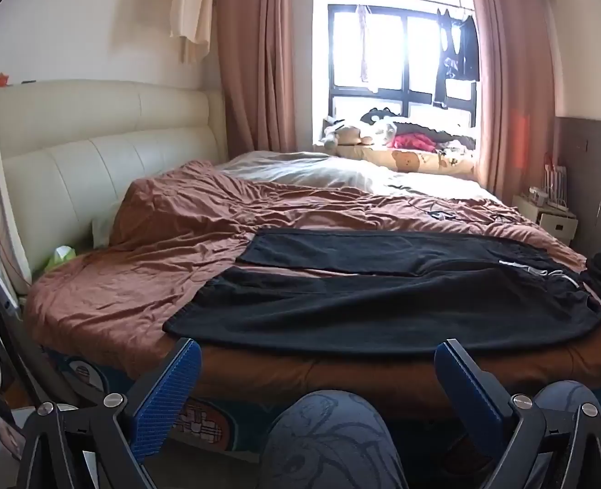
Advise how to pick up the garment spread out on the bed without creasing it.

Grip it by the waistband and lift it slowly so the legs hang straight.

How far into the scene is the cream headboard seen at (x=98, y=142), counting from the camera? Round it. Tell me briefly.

Close to 82 centimetres.

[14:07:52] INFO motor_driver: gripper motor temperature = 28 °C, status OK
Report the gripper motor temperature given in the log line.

28 °C

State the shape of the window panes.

Rectangular

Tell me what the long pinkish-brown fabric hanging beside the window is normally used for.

Blocking light and giving privacy

